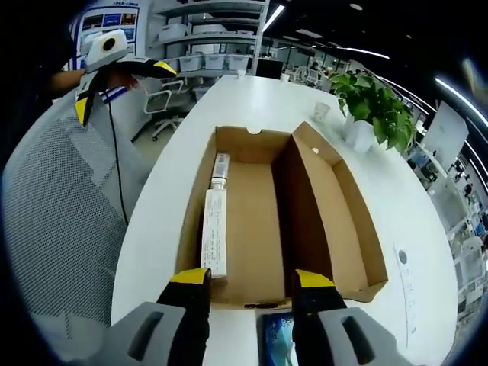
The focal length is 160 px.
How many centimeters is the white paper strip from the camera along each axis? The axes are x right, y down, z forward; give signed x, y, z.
(-4.2, 4.3, 17.7)
